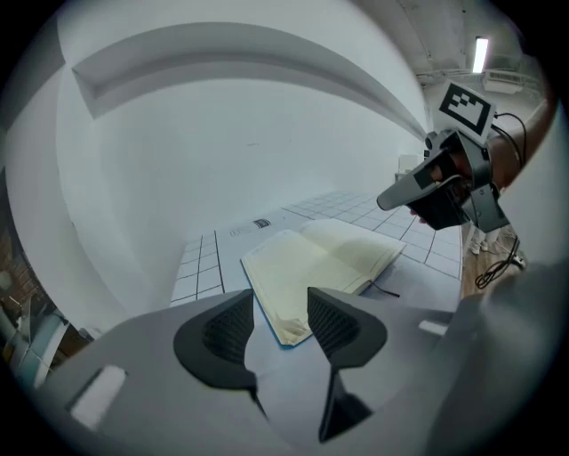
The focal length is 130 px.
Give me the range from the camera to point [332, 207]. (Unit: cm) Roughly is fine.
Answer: About 49 cm.
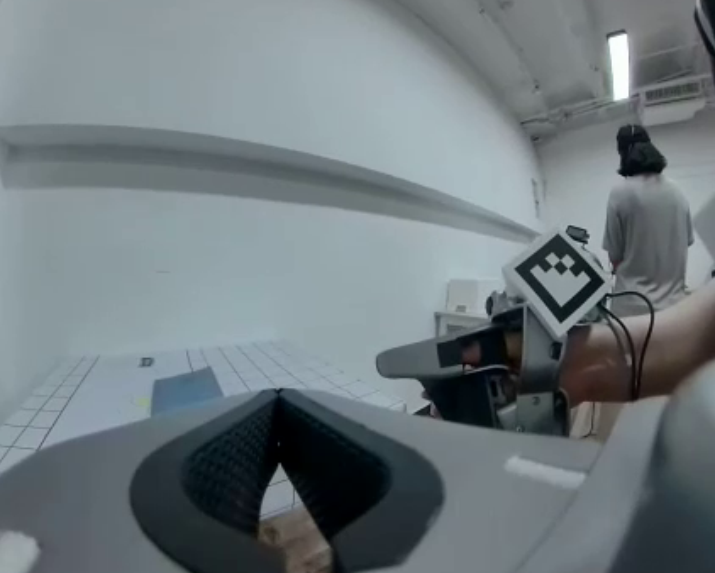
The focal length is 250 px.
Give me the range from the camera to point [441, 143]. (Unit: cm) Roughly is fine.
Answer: About 157 cm.
